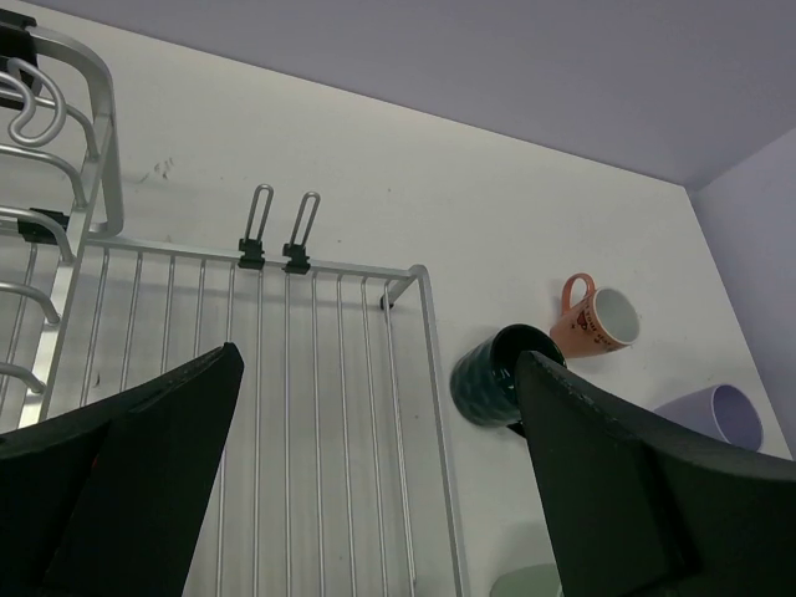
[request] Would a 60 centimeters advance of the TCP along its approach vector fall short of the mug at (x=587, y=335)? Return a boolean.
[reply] false
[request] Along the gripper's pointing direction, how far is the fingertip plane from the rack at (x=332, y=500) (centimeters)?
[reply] 5.1
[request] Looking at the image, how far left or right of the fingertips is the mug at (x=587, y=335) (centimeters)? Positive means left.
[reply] -21.3
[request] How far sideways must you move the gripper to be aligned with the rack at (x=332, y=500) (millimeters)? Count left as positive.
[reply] 49
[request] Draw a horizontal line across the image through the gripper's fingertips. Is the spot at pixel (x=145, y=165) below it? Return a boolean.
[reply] false
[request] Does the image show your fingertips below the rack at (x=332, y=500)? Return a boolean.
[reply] false
